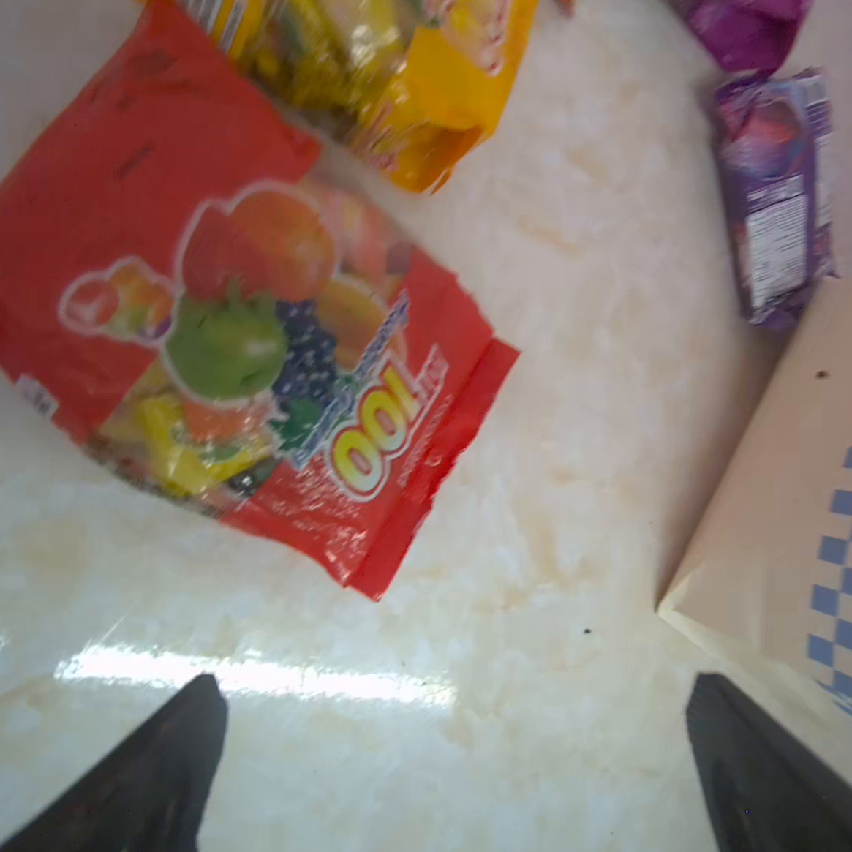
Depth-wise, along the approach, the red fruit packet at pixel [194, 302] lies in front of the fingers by 93 millimeters.
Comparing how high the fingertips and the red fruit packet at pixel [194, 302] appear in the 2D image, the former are lower.
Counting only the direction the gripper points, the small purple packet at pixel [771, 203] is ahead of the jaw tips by 302 millimeters.
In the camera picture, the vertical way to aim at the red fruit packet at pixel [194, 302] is up.
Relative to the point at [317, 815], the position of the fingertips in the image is higher.
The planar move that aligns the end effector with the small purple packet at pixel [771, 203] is 226 millimeters to the right and 62 millimeters up.
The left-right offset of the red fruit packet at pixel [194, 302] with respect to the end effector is 79 millimeters to the left.
